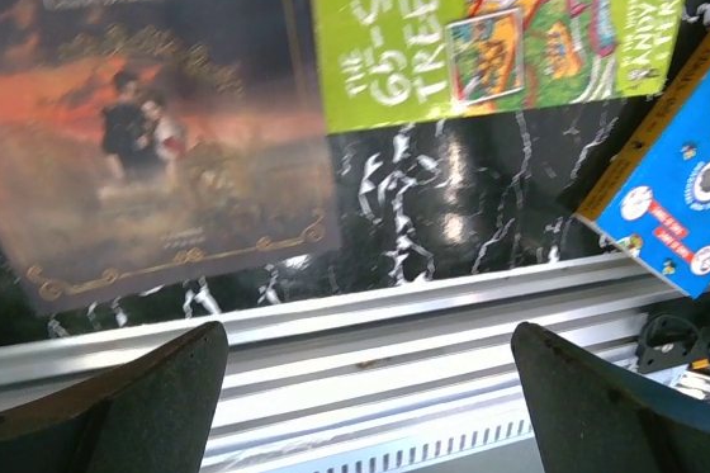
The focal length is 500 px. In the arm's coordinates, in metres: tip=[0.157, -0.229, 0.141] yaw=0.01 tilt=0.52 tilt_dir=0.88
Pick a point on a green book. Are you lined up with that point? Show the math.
Green book: pixel (424, 42)
Where the gripper would land: (299, 214)
Error right in the picture ≈ 0.062 m
Error up in the picture ≈ 0.075 m
Picture right, in the arm's axes = (cos(yaw), sin(yaw)) = (cos(0.01), sin(0.01)) = (1.000, 0.010)
Picture up, in the arm's axes = (-sin(yaw), cos(yaw)) = (-0.010, 1.000)
Move = error right × picture right + error up × picture up = 0.062 × (1.000, 0.010) + 0.075 × (-0.010, 1.000) = (0.061, 0.076) m
Goal = tip + move = (0.157, -0.229) + (0.061, 0.076) = (0.218, -0.153) m
Length of the move = √(0.061² + 0.076²) = 0.097 m
Lined up (within 0.02 m)? 0.097 ≥ 0.02, so no
